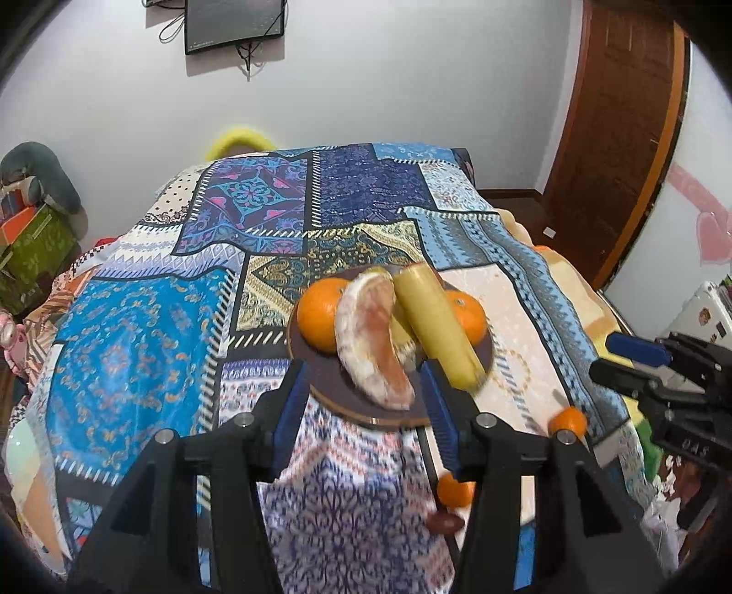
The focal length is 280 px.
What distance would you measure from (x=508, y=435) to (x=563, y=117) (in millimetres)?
2315

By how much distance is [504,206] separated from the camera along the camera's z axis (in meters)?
1.771

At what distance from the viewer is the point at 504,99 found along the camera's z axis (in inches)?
49.11

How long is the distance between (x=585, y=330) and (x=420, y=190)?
0.353 meters

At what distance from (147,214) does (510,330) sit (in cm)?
54.4

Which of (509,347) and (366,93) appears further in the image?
(366,93)

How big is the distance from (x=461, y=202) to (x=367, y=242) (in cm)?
21.5

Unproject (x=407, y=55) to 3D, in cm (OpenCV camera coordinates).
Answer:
(19.3, -112.5, 95.1)

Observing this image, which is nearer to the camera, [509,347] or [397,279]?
[397,279]

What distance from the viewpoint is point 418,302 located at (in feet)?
0.690

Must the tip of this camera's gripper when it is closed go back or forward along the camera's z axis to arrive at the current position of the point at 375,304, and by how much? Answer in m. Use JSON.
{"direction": "forward", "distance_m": 0.077}

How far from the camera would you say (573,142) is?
4.545 feet

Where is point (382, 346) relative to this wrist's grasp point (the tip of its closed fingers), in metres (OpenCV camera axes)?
(0.012, 0.004, 0.076)

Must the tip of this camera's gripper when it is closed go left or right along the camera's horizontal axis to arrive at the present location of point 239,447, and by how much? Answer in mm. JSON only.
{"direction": "left", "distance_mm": 34}

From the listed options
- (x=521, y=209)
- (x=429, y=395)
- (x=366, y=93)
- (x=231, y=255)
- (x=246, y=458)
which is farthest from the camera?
(x=521, y=209)

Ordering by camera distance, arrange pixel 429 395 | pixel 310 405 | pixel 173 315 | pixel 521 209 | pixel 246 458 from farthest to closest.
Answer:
pixel 521 209 → pixel 173 315 → pixel 310 405 → pixel 429 395 → pixel 246 458

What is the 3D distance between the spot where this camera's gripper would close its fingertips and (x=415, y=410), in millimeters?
97

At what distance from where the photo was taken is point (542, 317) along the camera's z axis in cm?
29.6

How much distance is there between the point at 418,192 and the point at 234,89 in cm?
99.9

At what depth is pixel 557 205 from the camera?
1713mm

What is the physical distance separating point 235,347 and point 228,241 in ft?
0.491

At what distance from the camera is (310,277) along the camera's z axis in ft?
1.092

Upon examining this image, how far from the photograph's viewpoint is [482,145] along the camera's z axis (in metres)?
1.463

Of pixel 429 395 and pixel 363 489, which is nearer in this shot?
pixel 429 395

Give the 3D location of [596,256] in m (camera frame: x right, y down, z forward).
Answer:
(1.585, -0.267, 1.446)

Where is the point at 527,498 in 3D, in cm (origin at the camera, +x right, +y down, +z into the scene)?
(13.3, 16.8, 15.8)

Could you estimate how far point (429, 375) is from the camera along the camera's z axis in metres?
0.102
